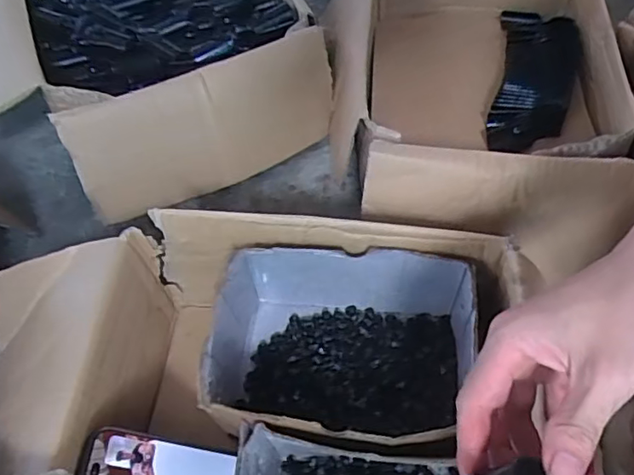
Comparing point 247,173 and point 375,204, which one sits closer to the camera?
point 375,204

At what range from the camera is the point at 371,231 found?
18.94 inches

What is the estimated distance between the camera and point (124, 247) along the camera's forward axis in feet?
1.58

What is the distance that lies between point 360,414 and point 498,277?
0.541 feet

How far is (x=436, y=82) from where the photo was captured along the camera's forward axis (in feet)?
2.68

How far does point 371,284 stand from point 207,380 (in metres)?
0.17

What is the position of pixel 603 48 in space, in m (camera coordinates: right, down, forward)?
(0.323, -0.213, 0.623)

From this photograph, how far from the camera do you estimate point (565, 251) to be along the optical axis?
52.9 centimetres

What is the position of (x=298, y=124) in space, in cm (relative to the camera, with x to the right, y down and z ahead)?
(-2.2, -13.6, 68.8)

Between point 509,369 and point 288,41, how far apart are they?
46.2 centimetres

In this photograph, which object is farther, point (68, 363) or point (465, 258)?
point (465, 258)

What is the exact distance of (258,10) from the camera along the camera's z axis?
0.72 m

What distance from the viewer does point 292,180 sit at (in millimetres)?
694

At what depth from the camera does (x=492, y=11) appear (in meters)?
0.78

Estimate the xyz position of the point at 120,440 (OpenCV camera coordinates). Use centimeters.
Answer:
(-14.1, 14.7, 41.9)

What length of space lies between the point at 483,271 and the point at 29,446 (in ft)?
1.20

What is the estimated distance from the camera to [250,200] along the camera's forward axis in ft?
2.23

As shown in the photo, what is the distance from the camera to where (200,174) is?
0.67 m

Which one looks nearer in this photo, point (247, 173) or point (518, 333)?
point (518, 333)

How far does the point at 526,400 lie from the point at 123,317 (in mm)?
323

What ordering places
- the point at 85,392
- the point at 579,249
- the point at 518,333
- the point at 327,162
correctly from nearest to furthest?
1. the point at 518,333
2. the point at 85,392
3. the point at 579,249
4. the point at 327,162

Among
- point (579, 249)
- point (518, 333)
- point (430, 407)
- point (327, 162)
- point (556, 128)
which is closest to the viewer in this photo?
point (518, 333)

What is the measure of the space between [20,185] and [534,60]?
0.66 metres
